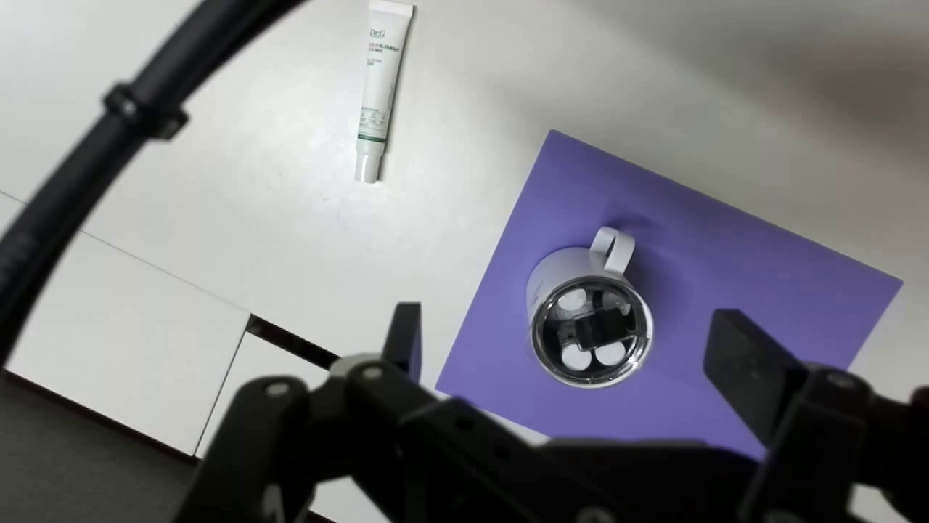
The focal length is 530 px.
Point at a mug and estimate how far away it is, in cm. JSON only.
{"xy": [591, 324], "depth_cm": 37.8}
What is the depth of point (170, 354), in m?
0.514
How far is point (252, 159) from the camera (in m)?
0.460
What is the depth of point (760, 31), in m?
0.405
